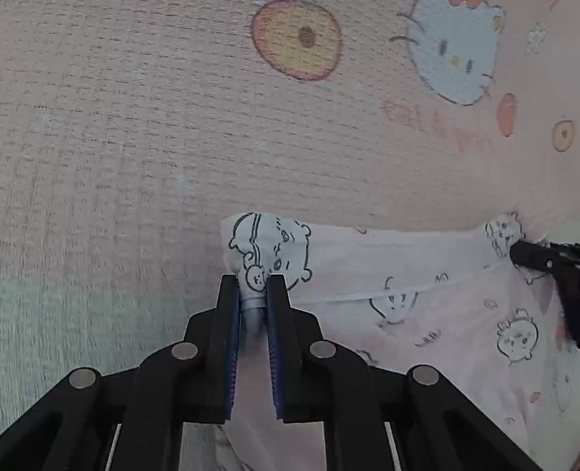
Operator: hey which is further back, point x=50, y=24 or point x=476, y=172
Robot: point x=476, y=172
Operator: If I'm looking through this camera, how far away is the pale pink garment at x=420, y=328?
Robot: 16.8 cm
